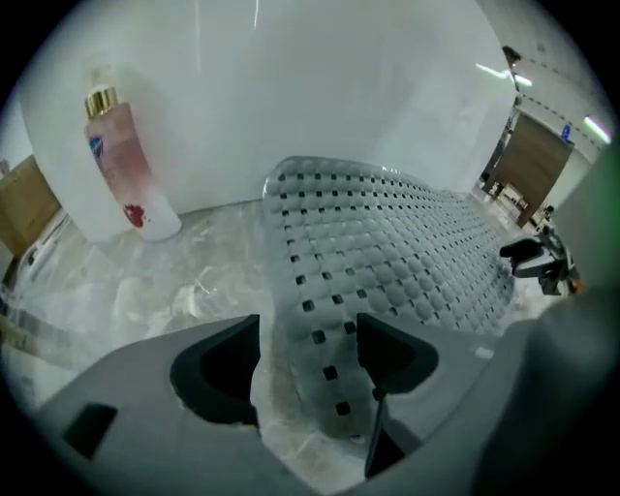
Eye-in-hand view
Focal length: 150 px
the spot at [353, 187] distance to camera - 21.4 centimetres
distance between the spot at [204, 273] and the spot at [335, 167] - 22.8 centimetres
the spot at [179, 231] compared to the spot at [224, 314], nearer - the spot at [224, 314]
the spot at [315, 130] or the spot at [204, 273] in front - the spot at [204, 273]
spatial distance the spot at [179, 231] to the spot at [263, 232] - 13.4 centimetres
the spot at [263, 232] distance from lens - 19.4 centimetres
